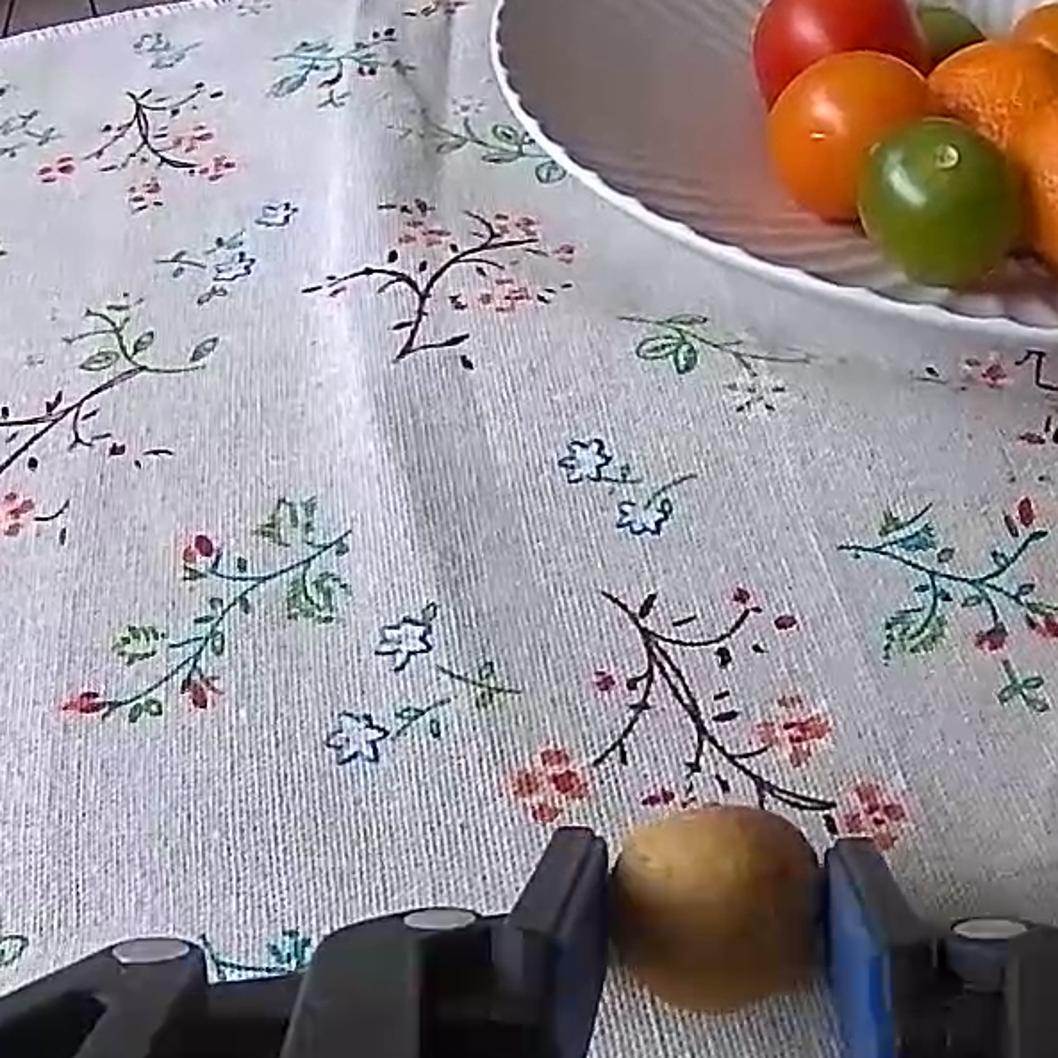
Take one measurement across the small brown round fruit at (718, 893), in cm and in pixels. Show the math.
Actual size: about 2.3 cm
Edge pixels: (718, 805), (718, 1014)
Apparent size = 1014 - 805 = 209 px
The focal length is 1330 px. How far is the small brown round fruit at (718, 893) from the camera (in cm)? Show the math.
Depth = focal length * actual size / apparent size = 1330 * 2.3 / 209 = 14.6 cm
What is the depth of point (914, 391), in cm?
22.9
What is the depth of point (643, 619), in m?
0.20
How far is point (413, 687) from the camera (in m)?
0.19
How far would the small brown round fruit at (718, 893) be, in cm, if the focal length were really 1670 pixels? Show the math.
Depth = focal length * actual size / apparent size = 1670 * 2.3 / 209 = 18.4 cm
